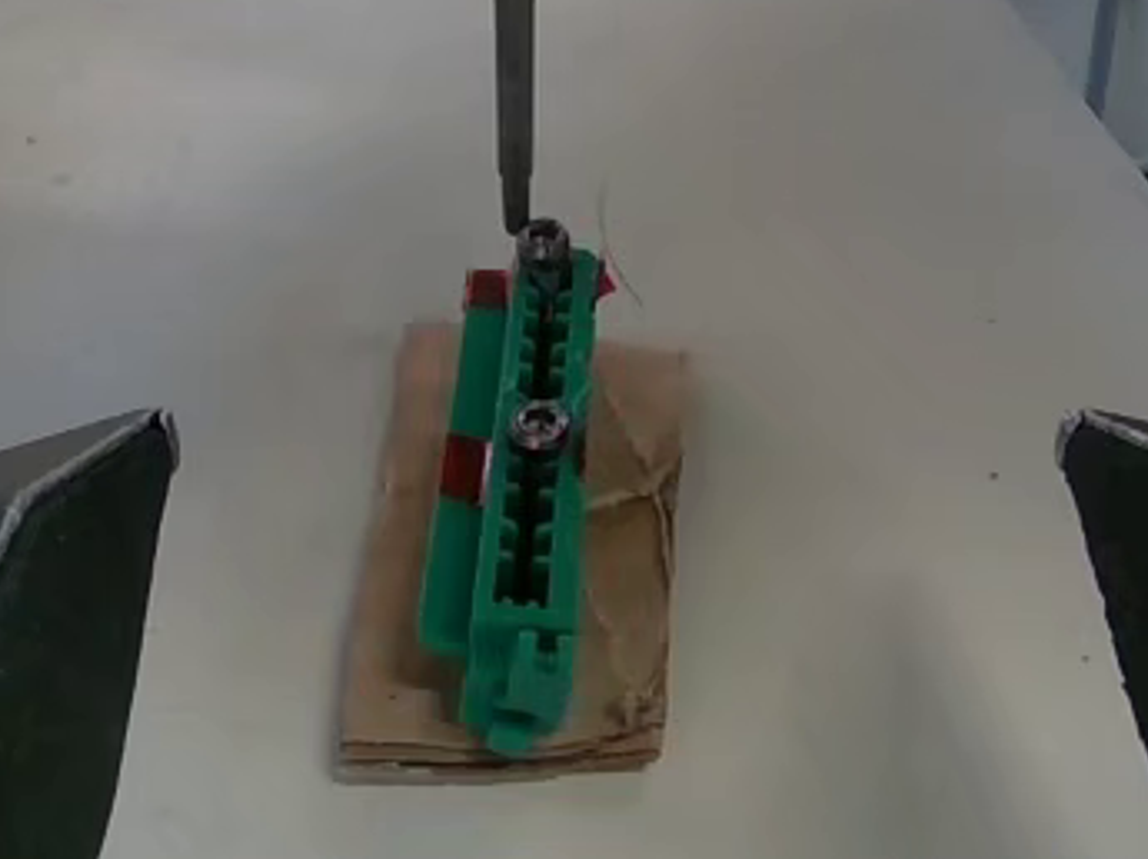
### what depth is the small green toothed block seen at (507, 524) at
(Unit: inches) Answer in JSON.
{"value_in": 4.2}

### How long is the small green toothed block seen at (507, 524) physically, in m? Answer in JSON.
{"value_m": 0.047}

